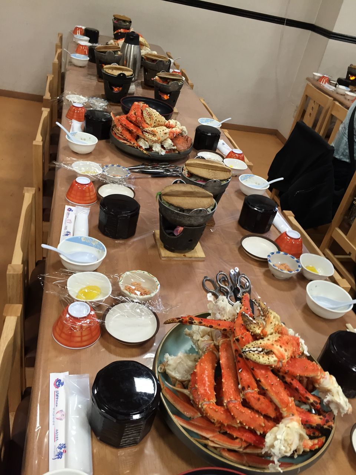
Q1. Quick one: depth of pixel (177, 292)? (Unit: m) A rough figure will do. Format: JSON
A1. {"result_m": 1.5}

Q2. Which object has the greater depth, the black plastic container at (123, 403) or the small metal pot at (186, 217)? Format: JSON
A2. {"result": "small metal pot"}

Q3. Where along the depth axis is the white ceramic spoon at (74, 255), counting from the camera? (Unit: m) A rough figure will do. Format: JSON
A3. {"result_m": 1.5}

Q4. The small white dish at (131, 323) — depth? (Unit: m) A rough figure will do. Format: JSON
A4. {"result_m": 1.3}

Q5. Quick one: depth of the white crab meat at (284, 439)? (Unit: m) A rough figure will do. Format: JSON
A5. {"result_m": 1.1}

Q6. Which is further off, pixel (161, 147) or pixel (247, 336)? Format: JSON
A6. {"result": "pixel (161, 147)"}

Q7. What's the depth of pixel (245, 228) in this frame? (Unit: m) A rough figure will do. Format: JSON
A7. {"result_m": 1.8}

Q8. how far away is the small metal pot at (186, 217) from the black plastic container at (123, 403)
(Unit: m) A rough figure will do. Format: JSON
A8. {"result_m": 0.6}

